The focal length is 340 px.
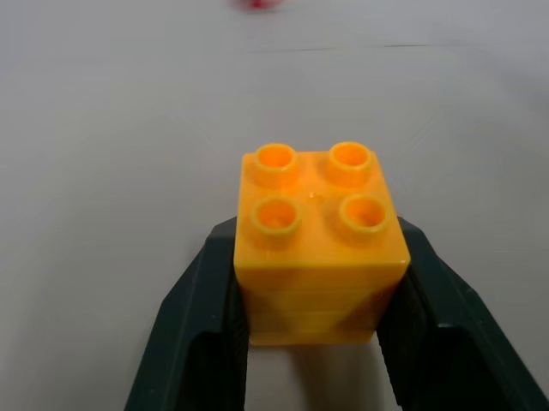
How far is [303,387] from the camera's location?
82 mm

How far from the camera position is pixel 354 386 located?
0.272ft

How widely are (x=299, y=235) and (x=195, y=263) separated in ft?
0.073

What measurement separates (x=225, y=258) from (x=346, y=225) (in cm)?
2.5

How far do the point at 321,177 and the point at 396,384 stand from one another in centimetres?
4.6

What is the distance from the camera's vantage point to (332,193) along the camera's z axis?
0.243ft

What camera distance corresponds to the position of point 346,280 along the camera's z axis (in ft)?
0.210

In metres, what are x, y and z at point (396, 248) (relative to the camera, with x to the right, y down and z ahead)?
(0.023, 0.008, 0.064)

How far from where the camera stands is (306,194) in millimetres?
74

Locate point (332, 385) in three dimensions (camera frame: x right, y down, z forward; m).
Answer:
(0.014, 0.044, 0.083)

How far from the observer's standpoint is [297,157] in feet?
0.247

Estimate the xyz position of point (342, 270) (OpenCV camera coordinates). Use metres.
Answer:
(0.012, 0.012, 0.062)

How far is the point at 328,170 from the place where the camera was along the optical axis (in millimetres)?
77

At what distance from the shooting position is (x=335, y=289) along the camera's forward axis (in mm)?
66

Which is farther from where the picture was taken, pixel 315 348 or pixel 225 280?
pixel 315 348

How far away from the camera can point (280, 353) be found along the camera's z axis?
8.7 cm

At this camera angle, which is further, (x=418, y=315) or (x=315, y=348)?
(x=315, y=348)

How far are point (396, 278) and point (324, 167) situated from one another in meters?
0.030
